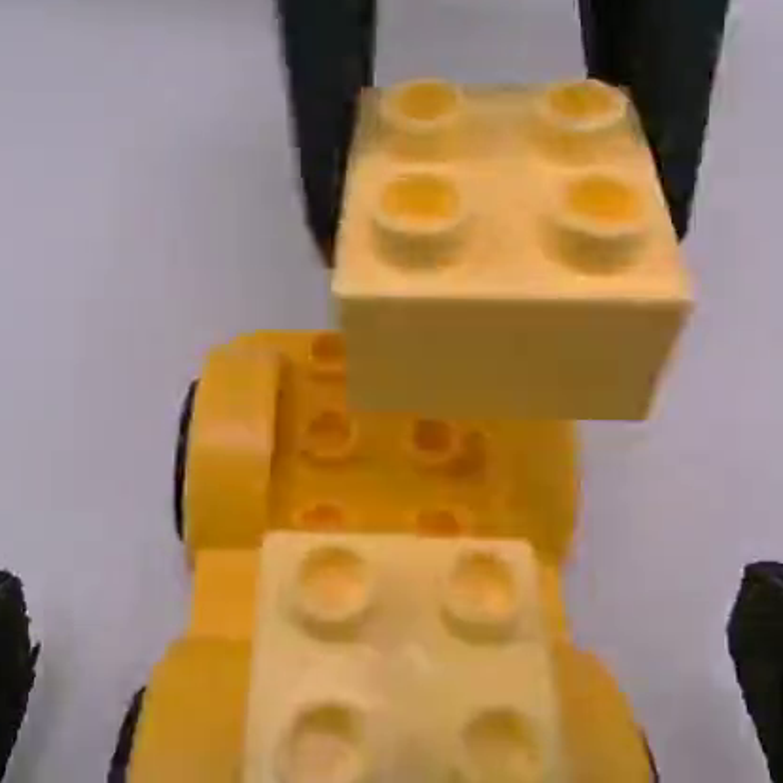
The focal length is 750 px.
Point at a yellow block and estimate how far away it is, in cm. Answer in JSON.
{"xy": [282, 456], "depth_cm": 11.2}
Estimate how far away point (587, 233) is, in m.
0.069
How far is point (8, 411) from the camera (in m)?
0.140
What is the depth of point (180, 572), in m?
0.123
